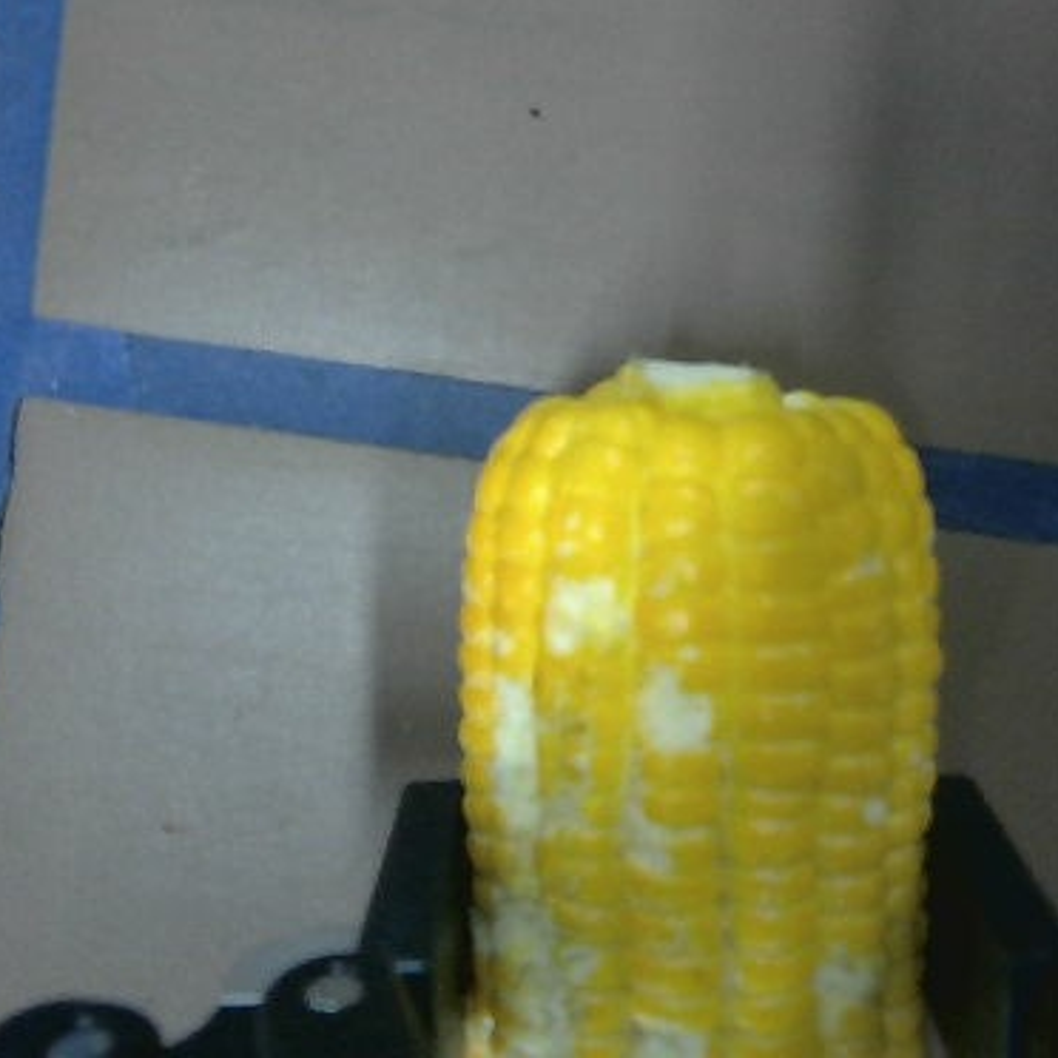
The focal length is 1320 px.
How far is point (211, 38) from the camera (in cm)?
16.6
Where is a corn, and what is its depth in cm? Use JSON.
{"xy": [703, 647], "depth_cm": 11.5}
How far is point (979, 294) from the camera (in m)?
0.16
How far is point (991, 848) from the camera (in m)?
0.14
